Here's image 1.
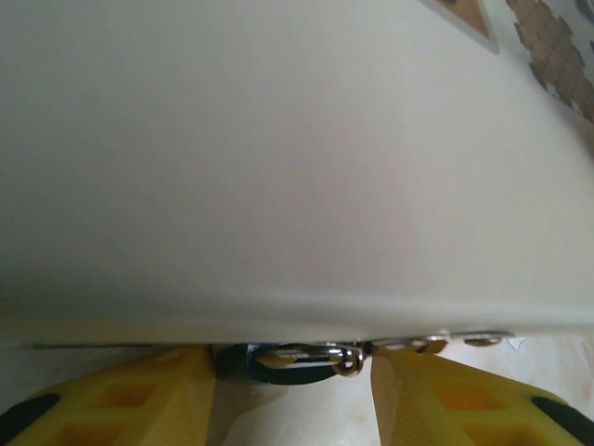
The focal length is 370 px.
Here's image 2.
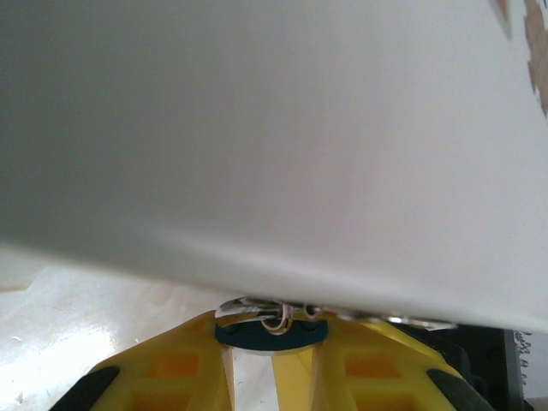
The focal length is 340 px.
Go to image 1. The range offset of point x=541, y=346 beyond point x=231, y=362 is 10 cm.
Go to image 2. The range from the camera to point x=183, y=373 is 7 cm.
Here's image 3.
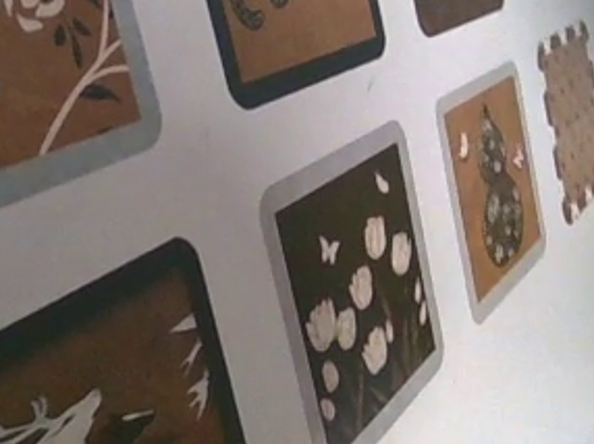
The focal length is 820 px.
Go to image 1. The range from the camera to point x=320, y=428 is 11 cm.
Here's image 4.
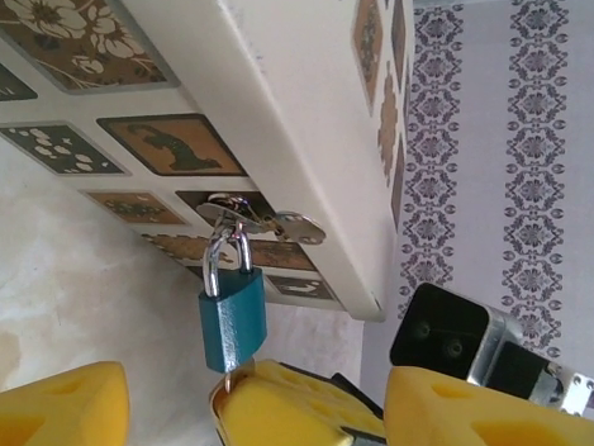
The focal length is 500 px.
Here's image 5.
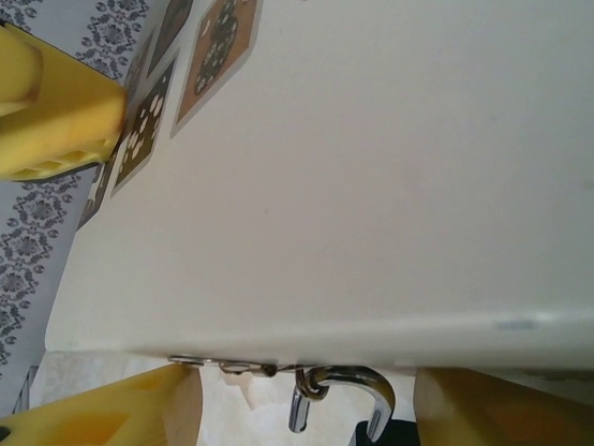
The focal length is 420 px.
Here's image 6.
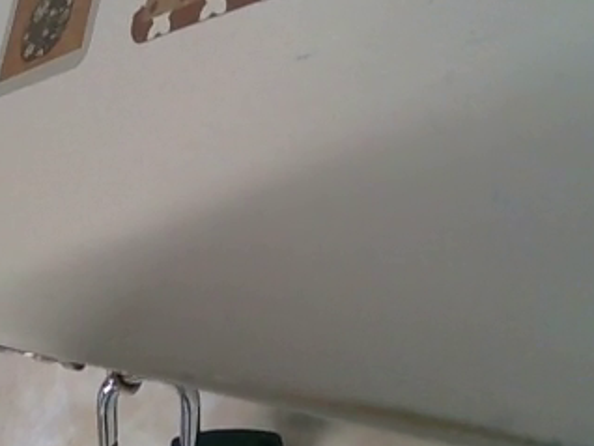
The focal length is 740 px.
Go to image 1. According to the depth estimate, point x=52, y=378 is 8 cm from the camera.
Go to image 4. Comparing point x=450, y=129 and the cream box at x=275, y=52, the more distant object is point x=450, y=129.
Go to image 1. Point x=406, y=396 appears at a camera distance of 7 cm.
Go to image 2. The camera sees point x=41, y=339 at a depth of 12 cm.
